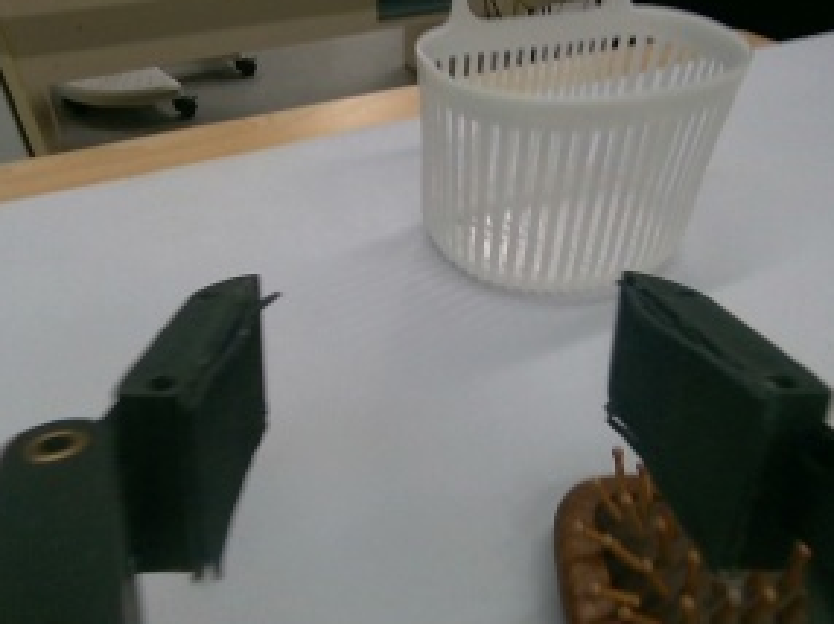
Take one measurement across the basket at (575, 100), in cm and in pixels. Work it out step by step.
True span ≈ 12.3 cm
Opposite edges: (419, 55), (705, 165)
Apparent span = √((705 - 419)² + (165 - 55)²) = 306 px
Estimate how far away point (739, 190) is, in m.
0.349
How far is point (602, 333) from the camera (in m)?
0.263
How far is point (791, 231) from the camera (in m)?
0.318
